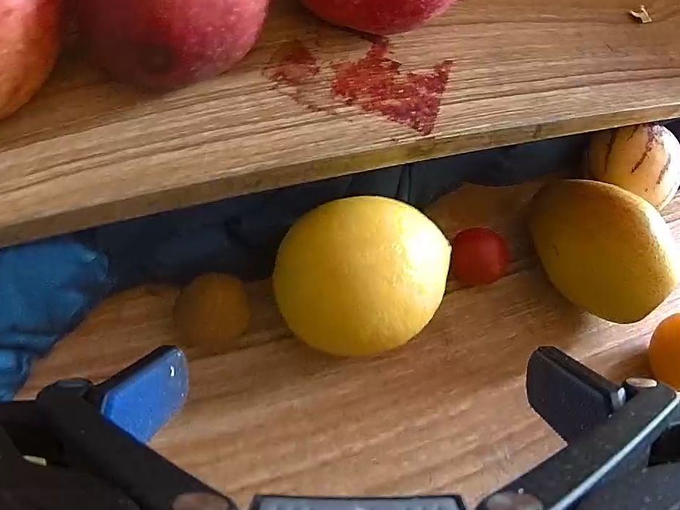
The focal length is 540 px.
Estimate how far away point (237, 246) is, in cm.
19.6
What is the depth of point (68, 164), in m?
0.147
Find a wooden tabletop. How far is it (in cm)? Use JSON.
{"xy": [368, 435], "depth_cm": 18.2}
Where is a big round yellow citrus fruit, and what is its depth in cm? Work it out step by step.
Pixel: (362, 275)
Edge pixels: (277, 254), (443, 298)
Span in pixels = √((443 - 277)² + (298 - 254)²) = 172 px
Real span ≈ 5.8 cm
Depth = focal length × real span / span in pixels = 540 × 5.8 / 172 = 18.2 cm
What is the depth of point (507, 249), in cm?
21.7
